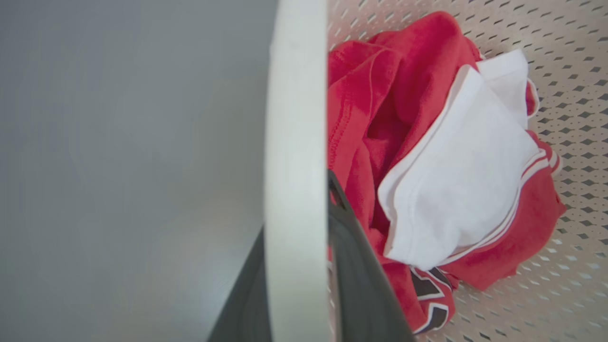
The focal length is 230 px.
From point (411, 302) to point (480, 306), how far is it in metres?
0.09

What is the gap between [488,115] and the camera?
0.427ft

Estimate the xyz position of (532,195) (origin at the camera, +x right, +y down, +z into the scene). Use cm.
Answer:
(16.0, 2.3, 15.5)

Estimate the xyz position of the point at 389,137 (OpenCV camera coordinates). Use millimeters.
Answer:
(48, -14, 127)

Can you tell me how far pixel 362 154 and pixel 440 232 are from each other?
0.07 meters

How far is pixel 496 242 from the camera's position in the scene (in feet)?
0.49

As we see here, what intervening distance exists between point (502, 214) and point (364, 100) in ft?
0.40

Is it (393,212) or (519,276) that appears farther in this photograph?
(519,276)

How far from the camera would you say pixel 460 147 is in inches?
4.96

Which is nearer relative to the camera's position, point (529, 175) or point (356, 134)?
point (356, 134)

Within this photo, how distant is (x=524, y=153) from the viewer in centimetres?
14.9

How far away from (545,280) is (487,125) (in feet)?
0.46

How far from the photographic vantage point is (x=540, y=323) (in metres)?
0.14

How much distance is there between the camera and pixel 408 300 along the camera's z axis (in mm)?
109

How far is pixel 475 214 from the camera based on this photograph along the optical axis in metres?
0.14

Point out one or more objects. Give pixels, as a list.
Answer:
- white handle bar (294, 142)

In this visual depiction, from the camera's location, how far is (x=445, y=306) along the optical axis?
11.9 centimetres
